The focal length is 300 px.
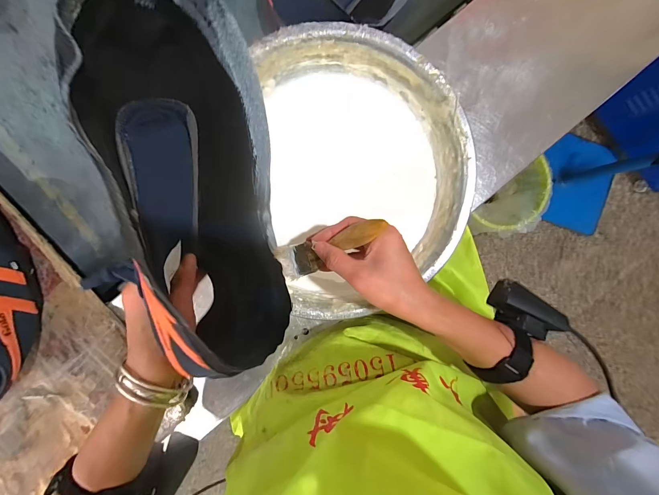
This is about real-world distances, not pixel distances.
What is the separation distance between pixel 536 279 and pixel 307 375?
44.93 inches

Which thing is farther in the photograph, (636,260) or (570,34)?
(636,260)

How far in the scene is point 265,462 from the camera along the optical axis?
23.5 cm

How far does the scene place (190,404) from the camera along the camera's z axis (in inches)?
17.17

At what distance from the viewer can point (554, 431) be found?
253 mm

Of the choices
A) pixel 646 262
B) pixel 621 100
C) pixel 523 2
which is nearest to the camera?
pixel 523 2

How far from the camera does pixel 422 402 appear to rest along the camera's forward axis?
219 mm

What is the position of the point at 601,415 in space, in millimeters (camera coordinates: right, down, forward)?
(240, 148, 265)

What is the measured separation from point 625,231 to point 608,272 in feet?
0.535

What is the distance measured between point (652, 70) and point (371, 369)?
50.52 inches

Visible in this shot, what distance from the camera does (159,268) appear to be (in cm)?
22.0

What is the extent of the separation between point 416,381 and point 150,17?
29.4 centimetres

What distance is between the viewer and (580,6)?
49.0 cm

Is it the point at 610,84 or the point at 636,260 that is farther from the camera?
the point at 636,260

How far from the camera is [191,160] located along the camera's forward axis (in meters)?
0.230

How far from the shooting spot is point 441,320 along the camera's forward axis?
10.42 inches

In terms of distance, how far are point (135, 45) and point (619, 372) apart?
1.635 meters

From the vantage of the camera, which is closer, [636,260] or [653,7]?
[653,7]

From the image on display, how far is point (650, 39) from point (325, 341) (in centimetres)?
65.9

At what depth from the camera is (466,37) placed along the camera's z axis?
1.441 ft

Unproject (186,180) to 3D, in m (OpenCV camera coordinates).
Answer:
(-0.110, -0.052, 0.231)

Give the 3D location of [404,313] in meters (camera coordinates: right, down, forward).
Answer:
(0.067, 0.059, 0.268)

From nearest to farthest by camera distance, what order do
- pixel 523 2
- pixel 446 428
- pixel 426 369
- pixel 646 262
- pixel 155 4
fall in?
pixel 155 4, pixel 446 428, pixel 426 369, pixel 523 2, pixel 646 262
